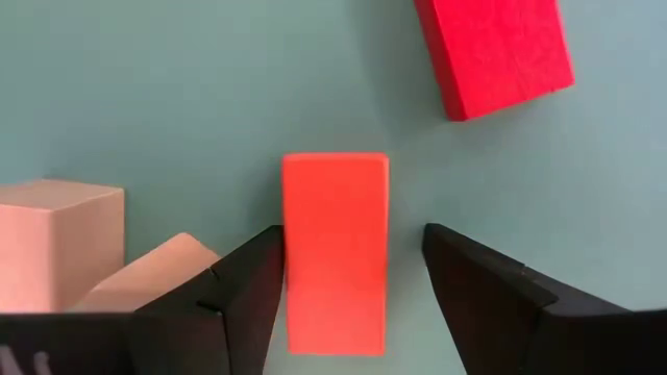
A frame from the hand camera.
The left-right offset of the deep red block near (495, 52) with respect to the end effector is 3.2 cm right.
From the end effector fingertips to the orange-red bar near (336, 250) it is 1.4 cm.
